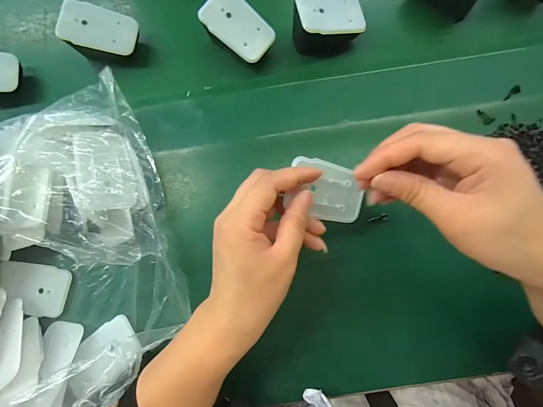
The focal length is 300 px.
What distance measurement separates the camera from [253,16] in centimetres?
29.0

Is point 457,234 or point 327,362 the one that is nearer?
point 457,234

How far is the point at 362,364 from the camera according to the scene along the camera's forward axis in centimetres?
28.4

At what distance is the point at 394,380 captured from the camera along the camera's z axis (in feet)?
0.905

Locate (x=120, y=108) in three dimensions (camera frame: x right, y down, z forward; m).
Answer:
(-0.139, -0.087, 0.279)

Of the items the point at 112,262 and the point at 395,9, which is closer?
the point at 112,262

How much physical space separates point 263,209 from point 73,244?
14.7 centimetres

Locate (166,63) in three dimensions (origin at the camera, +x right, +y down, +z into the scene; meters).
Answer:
(-0.112, -0.150, 0.324)

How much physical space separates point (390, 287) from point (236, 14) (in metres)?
0.300

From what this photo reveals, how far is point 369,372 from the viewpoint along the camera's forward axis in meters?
0.281

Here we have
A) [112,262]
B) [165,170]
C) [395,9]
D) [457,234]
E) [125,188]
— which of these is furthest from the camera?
[395,9]

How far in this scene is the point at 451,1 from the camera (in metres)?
0.309

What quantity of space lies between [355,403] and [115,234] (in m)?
0.263

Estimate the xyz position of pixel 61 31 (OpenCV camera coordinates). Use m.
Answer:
(-0.193, -0.157, 0.277)

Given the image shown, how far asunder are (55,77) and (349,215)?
14.01 inches

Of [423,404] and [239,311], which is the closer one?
[239,311]

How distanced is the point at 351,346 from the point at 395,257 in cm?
9.5

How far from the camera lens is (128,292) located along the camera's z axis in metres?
0.282

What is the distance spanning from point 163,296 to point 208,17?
26.0 centimetres

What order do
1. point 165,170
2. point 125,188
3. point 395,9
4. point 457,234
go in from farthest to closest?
point 395,9 > point 165,170 > point 125,188 > point 457,234

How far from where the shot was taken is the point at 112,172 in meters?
0.262

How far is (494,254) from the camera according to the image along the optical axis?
0.561 feet

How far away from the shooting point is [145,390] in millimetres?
215
